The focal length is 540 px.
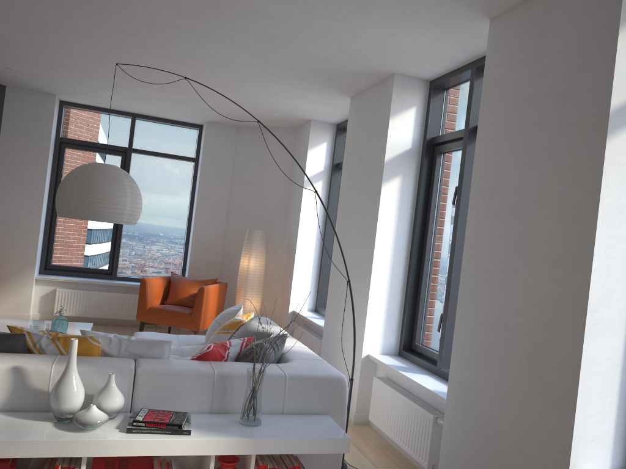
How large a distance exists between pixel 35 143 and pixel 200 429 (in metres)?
5.70

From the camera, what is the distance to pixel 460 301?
3332 mm

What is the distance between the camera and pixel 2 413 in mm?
2632

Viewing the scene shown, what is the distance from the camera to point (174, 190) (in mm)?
8059

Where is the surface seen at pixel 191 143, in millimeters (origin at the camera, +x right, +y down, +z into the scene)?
(-1826, -1368, 8115)

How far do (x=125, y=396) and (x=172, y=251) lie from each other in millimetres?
5373

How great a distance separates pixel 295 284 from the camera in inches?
267

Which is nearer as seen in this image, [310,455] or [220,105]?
[310,455]

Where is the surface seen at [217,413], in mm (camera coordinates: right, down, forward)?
(-525, 987, 2993)

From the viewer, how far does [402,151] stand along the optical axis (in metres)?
4.65

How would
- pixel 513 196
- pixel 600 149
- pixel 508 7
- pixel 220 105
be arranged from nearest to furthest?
pixel 600 149
pixel 513 196
pixel 508 7
pixel 220 105

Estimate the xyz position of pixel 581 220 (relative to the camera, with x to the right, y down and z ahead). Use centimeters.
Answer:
(124, -7, 250)

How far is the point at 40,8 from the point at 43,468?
3290mm

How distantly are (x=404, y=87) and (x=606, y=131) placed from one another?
242 cm

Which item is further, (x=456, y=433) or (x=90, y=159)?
(x=90, y=159)

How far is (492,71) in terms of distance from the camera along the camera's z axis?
3.29 m

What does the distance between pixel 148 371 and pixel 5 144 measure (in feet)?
17.7

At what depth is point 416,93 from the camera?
15.3 feet

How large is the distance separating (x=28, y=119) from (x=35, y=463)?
554 centimetres

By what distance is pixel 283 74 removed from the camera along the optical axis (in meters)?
5.01

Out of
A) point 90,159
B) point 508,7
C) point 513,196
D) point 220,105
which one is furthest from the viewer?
point 90,159

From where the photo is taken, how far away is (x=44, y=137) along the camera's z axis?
278 inches

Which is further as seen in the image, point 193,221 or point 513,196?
point 193,221
